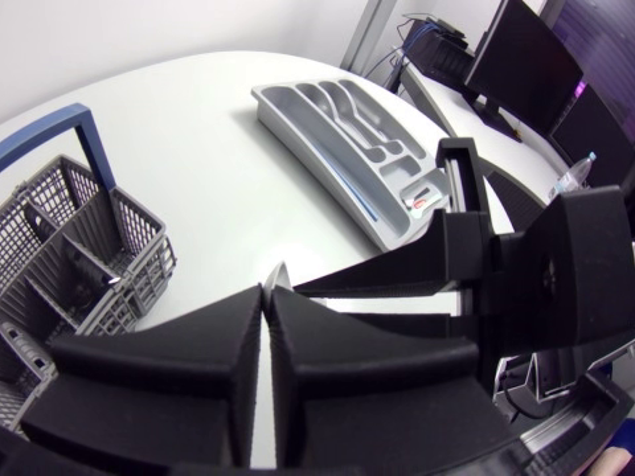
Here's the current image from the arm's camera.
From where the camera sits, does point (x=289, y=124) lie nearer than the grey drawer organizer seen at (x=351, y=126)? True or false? True
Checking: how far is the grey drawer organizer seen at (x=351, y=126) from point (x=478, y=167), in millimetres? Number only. 505
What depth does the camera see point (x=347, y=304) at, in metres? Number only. 0.379
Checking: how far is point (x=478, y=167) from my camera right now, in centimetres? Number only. 13.6
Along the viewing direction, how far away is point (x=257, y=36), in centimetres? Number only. 71.4
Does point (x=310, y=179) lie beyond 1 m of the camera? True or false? False
